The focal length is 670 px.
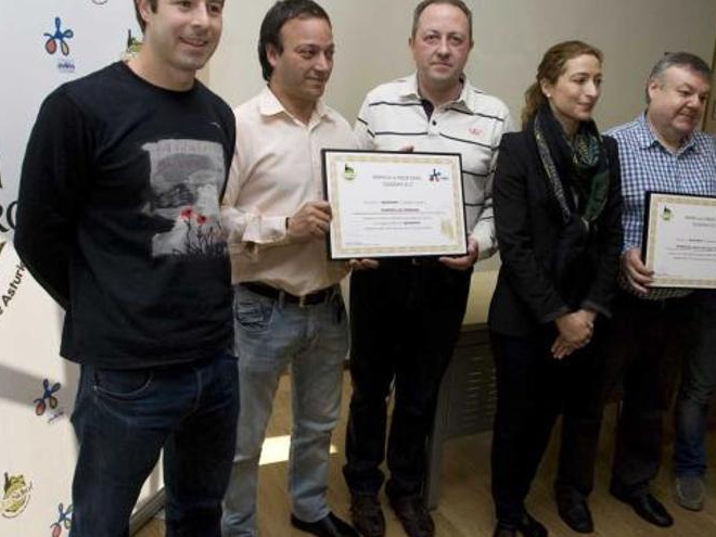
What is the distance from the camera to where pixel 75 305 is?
1.32 metres

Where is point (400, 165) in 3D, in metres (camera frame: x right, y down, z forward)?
(0.12, -0.28, 1.83)

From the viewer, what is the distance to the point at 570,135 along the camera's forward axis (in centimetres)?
193

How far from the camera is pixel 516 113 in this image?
144 inches

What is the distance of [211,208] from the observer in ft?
4.55

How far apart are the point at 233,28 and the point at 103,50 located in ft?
4.04

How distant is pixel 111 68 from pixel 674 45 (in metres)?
3.90

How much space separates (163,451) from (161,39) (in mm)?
948

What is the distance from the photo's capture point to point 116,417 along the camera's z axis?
1.33 meters

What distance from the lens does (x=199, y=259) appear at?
53.8 inches

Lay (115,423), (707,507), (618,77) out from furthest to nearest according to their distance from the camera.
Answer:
(618,77) → (707,507) → (115,423)

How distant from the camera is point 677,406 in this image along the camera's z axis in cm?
253

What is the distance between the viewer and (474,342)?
92.1 inches

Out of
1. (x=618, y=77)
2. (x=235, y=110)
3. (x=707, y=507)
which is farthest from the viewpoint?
(x=618, y=77)

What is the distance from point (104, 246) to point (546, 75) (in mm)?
1321

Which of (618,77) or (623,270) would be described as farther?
(618,77)

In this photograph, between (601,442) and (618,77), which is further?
(618,77)

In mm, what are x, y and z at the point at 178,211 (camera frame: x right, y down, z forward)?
(-349, -112, 1332)

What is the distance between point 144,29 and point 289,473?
147 centimetres

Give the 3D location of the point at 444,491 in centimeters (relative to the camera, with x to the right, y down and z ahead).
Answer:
(33, 86, 255)

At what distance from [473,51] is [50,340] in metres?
2.56

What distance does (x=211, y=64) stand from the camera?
2.87 metres

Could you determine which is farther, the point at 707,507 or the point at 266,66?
the point at 707,507
